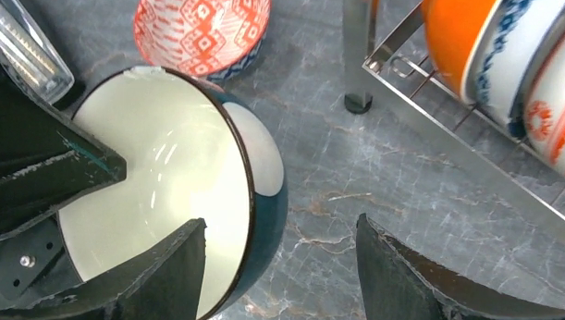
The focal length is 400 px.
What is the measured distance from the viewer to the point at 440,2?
0.237 m

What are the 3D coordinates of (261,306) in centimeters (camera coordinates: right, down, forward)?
(-1.6, 11.2, 30.0)

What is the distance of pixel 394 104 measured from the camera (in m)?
0.271

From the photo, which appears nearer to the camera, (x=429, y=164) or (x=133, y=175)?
(x=133, y=175)

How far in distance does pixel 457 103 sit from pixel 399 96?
10.5cm

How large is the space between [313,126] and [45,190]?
0.711 ft

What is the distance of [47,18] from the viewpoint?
1.436 feet

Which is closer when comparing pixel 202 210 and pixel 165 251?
pixel 165 251

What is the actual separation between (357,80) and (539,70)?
0.377 feet

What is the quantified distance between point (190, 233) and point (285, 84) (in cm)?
25.6

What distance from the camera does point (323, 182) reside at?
0.324 metres

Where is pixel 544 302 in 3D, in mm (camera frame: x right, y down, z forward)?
(182, 99, 268)

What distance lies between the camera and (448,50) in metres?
0.236

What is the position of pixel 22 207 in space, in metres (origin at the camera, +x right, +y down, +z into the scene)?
(-0.109, 0.020, 0.166)

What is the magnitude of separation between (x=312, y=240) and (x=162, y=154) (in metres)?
0.147

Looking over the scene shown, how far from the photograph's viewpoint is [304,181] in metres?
0.327

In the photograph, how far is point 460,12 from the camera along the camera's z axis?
8.70 inches

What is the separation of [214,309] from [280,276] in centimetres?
15.2

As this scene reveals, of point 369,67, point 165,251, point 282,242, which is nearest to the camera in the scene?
point 165,251

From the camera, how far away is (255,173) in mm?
149

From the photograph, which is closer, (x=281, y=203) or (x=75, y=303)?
(x=75, y=303)

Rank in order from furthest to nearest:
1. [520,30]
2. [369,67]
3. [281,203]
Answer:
1. [369,67]
2. [520,30]
3. [281,203]

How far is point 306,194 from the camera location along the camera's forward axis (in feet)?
1.061
